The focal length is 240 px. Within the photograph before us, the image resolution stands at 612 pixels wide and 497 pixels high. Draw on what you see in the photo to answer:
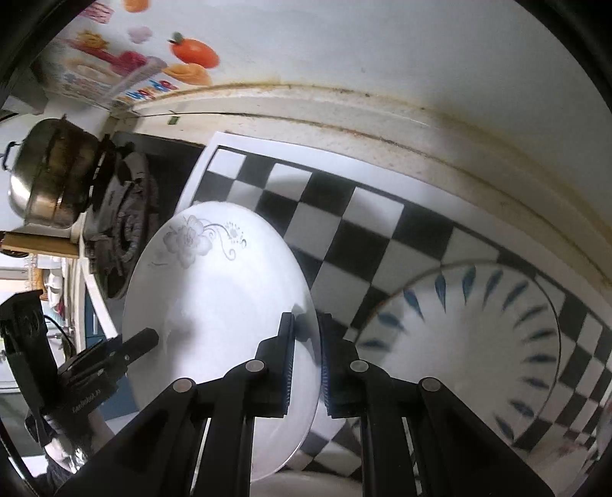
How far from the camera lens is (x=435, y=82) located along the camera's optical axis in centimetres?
9.9

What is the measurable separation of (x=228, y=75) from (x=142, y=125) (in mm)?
404

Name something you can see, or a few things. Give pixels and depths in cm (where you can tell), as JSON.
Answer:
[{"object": "mat", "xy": [367, 229], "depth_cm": 19.1}, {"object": "tiled wall", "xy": [382, 57]}, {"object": "steel pot", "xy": [50, 176]}]

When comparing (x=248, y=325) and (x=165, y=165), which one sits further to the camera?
(x=165, y=165)

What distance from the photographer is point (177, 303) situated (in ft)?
0.64

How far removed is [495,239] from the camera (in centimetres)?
14.5

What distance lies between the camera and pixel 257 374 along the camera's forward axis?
0.07 meters

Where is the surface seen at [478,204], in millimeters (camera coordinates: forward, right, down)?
(152, 140, -46)

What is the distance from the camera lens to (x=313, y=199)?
0.21 metres

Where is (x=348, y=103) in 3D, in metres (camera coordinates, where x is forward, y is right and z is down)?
(0.160, 0.034, -0.129)

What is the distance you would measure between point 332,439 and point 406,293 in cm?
16.1

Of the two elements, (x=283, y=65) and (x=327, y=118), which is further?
(x=327, y=118)

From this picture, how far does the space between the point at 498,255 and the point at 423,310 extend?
7.9cm

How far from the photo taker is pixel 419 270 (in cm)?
17.2

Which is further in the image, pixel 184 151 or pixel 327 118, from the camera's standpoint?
pixel 184 151

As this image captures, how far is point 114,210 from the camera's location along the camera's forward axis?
0.35 m

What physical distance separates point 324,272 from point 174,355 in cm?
16.6

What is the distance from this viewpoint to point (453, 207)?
161 mm
